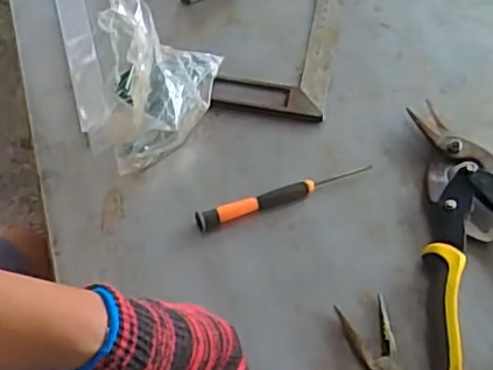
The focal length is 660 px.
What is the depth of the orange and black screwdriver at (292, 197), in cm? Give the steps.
Edges: (196, 225), (371, 169)
Real size across the line of sight ≈ 14.4 cm
Apparent size = √((371 − 196)² + (225 − 169)²) = 184 px
Distance from the camera = focal length × real size ÷ apparent size = 660 × 14.4 ÷ 184 = 51.7 cm
